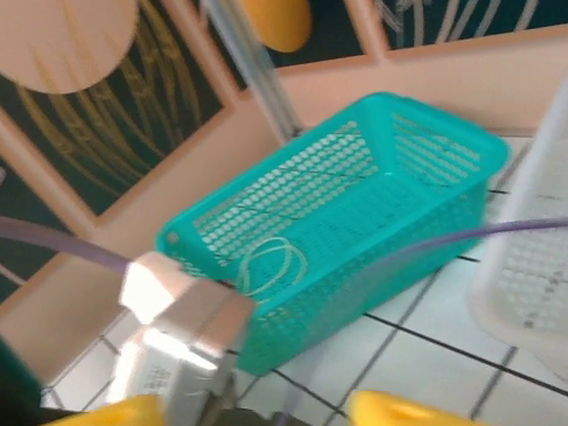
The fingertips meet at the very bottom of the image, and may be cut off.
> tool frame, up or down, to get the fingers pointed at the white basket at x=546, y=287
down
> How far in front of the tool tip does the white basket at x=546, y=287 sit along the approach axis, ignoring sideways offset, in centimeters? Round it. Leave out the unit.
25
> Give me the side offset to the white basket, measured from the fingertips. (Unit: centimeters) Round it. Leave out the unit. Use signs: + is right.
+24
